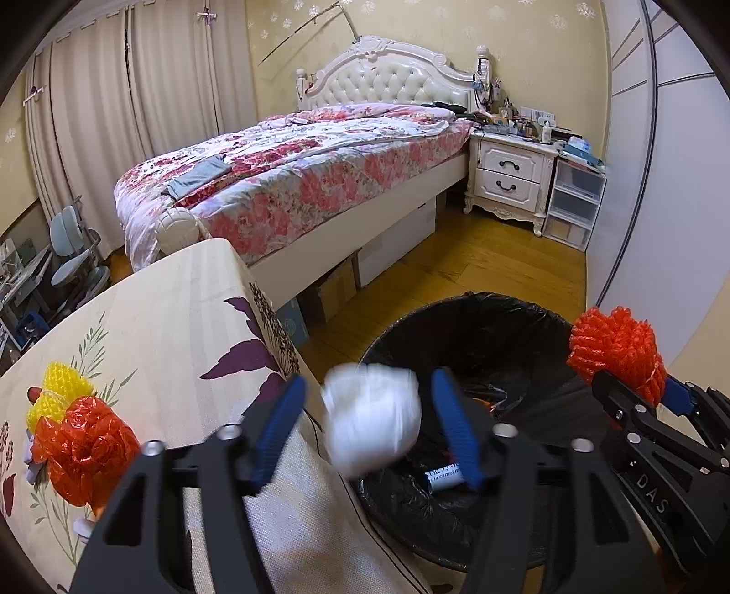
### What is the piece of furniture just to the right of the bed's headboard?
A white nightstand with drawers

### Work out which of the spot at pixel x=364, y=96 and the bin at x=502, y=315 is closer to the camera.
The bin at x=502, y=315.

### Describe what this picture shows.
Black gripper jaws hold a blurry white object near a black-lined bin beside a cloth-covered table, with another gripper holding a red netted item at the right and a floral-covered bed behind.

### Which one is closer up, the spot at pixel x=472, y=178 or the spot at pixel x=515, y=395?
The spot at pixel x=515, y=395.

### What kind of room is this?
A bedroom

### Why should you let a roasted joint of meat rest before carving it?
Resting lets the juices settle back into the meat, so less runs out when you carve it.

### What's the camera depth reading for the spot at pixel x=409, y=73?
60.7 inches.

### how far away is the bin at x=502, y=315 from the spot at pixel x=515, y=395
4.0 inches.

